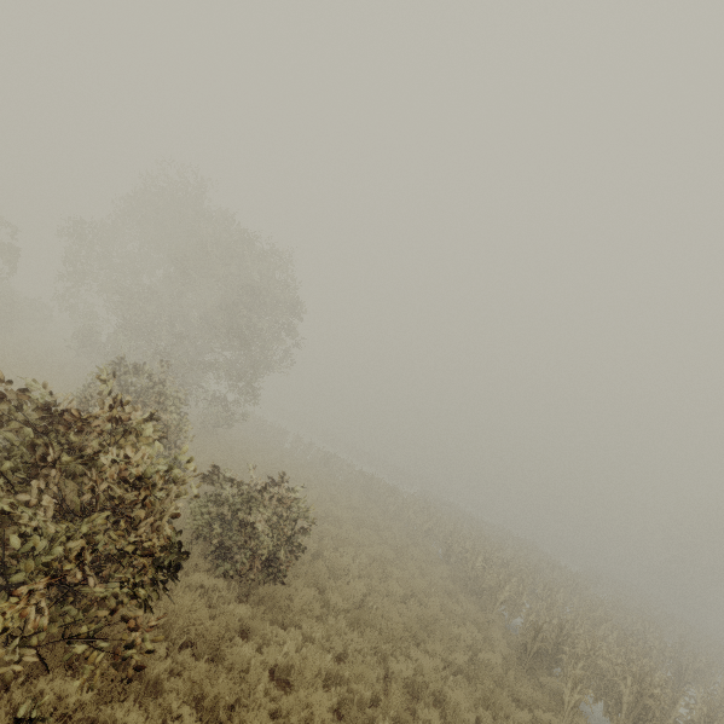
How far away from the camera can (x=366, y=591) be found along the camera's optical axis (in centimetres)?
1178

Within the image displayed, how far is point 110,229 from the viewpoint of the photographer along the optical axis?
26.8m

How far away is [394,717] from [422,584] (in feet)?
23.9

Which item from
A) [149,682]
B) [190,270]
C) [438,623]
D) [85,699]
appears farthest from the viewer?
[190,270]

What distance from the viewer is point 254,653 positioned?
6576 millimetres

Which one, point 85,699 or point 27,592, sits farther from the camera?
point 85,699

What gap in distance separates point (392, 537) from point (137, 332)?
17.8 metres

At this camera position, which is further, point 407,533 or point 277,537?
point 407,533

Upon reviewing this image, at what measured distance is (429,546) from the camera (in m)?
20.6

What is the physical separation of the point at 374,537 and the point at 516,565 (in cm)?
1046

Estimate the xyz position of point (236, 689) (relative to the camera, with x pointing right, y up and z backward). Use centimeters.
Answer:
(-188, -488, -564)

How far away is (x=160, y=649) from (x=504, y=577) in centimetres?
1591

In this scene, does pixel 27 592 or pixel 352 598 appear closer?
pixel 27 592

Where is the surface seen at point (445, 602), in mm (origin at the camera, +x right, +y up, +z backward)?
(2995, -8732, -13981)

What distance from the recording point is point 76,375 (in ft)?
72.3

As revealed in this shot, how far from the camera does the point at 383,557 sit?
1516 centimetres

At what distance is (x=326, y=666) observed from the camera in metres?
7.25

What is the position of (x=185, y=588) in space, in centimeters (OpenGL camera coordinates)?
(-362, -463, -775)

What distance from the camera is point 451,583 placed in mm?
15876

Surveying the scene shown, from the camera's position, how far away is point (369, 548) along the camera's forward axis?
51.1 ft

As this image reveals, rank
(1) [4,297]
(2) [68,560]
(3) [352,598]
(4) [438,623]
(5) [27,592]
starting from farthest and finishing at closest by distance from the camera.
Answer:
(1) [4,297] → (4) [438,623] → (3) [352,598] → (2) [68,560] → (5) [27,592]
